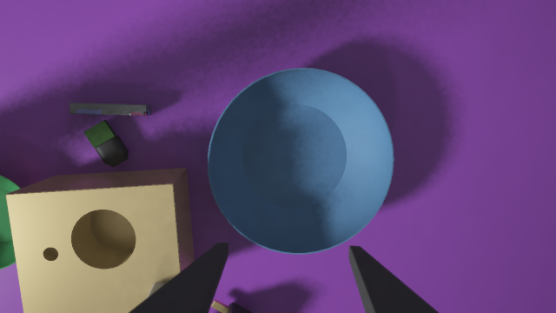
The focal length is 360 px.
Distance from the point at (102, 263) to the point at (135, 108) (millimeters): 122
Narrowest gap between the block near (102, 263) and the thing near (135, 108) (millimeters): 48
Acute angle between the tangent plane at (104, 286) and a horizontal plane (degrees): 0
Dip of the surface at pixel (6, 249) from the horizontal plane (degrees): 44
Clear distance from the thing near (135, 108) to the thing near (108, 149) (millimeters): 5
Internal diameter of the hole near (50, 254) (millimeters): 10
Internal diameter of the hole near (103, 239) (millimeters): 44
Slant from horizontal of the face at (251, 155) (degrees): 0
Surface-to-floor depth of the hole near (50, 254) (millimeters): 8
